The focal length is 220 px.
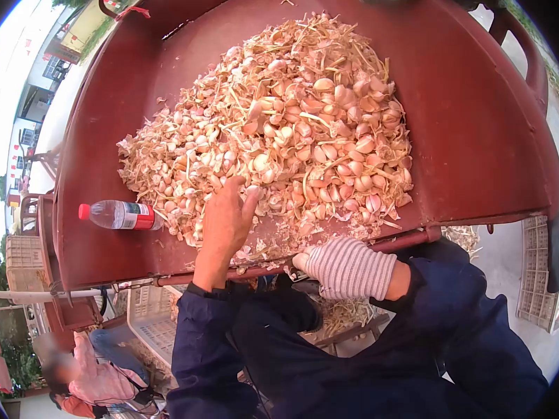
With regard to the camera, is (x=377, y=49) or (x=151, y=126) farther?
(x=151, y=126)

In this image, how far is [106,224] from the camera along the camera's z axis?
37.0 centimetres

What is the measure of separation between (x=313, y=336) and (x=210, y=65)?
98.4cm

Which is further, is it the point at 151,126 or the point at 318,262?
the point at 151,126

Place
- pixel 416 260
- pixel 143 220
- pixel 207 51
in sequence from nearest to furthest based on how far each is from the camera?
pixel 416 260
pixel 143 220
pixel 207 51

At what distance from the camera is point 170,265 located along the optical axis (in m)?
0.472

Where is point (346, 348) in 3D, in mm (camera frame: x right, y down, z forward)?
(261, 517, 656)

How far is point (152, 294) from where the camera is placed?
90.9cm

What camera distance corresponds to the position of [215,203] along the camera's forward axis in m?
0.290

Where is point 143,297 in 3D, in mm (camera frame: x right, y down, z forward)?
(-652, 424, 822)

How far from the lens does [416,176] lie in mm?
296

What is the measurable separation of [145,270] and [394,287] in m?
0.537

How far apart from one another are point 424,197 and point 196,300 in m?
0.367

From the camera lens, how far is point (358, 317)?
66.2 centimetres

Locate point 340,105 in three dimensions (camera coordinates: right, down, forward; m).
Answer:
(0.093, -0.157, 0.290)

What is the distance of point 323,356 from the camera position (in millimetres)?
323

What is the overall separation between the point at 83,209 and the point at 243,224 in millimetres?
330

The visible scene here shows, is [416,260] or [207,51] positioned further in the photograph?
[207,51]

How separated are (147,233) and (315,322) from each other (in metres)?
0.602

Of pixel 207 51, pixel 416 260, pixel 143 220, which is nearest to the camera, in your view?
pixel 416 260

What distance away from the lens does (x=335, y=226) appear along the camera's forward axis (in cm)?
34.4

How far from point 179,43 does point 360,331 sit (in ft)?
4.376

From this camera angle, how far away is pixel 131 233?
1.333 feet
